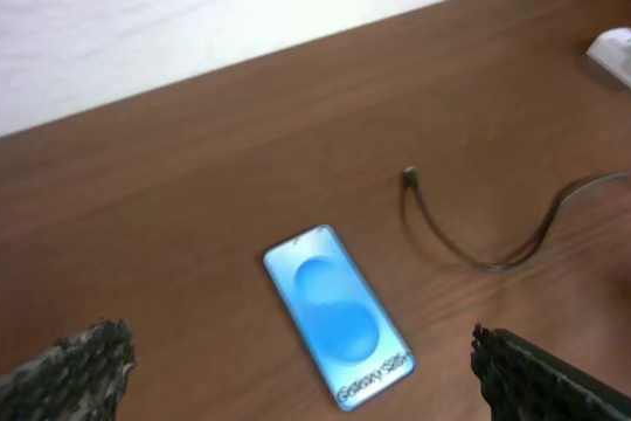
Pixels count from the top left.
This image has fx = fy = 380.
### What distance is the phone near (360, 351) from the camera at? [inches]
Around 12.9 in.

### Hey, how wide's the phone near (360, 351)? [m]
0.075 m wide.

